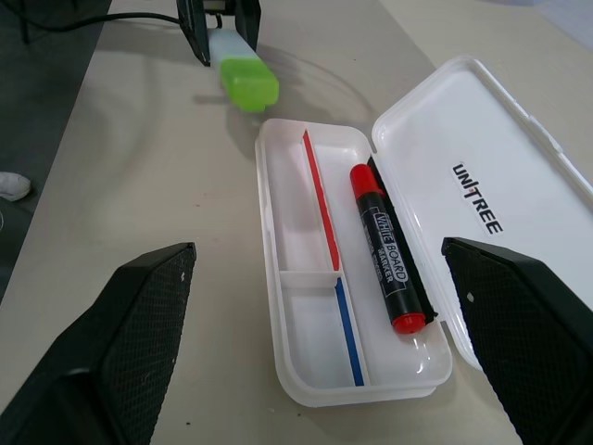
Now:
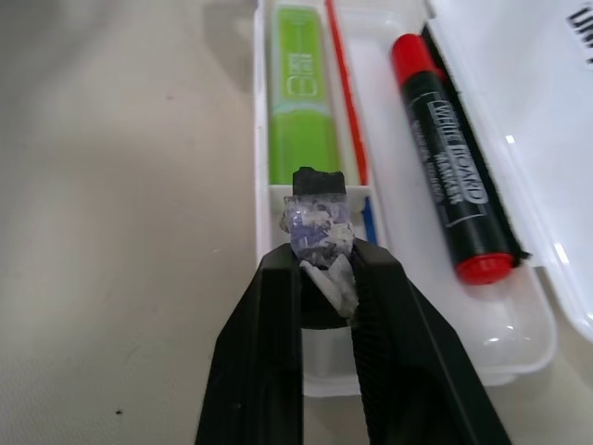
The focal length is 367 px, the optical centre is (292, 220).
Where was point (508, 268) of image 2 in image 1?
[422, 322]
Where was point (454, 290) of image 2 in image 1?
[393, 337]
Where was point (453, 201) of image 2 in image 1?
[388, 280]
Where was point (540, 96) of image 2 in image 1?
[440, 214]
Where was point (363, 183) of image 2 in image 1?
[336, 268]
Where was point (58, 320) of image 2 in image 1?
hidden
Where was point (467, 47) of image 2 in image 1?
[398, 175]
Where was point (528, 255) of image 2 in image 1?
[436, 314]
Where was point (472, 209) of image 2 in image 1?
[400, 285]
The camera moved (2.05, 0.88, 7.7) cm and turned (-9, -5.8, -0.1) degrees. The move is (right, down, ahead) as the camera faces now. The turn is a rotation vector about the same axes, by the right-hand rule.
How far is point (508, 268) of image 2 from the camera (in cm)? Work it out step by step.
In image 1: (422, 322)
Lens distortion: small
Corrected for the turn = (422, 322) rotated by (9, 5.8, 0.1) degrees = (461, 265)
Shift in x = 461 - 508 = -47 px
Pixels from centre = 461 - 292 = 169 px
Depth = (focal length * move right - pixels from centre * move ahead) / shift = (367 * 2.05 - 169 * 7.7) / (-47) = (752.35 - 1301.3) / (-47) = -548.95 / (-47) = 11.7 cm
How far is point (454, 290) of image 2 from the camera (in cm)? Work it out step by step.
In image 1: (393, 337)
Lens distortion: small
Corrected for the turn = (393, 337) rotated by (9, 5.8, 0.1) degrees = (430, 279)
Shift in x = 430 - 454 = -24 px
Pixels from centre = 430 - 292 = 138 px
Depth = (focal length * move right - pixels from centre * move ahead) / shift = (367 * 2.05 - 138 * 7.7) / (-24) = (752.35 - 1062.6) / (-24) = -310.25 / (-24) = 12.9 cm
